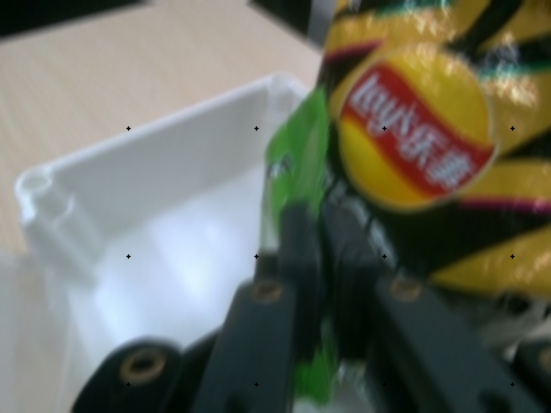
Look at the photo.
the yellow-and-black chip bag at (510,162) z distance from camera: 10.9 centimetres
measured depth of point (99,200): 24.9 centimetres
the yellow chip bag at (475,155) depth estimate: 11.8 centimetres
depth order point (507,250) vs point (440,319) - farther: point (507,250)
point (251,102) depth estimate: 27.7 centimetres
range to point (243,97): 26.9 centimetres
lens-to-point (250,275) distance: 26.7 centimetres
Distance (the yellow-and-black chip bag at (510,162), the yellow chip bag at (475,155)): 1.1 centimetres
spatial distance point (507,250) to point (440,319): 5.6 centimetres
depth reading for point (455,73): 12.0 centimetres
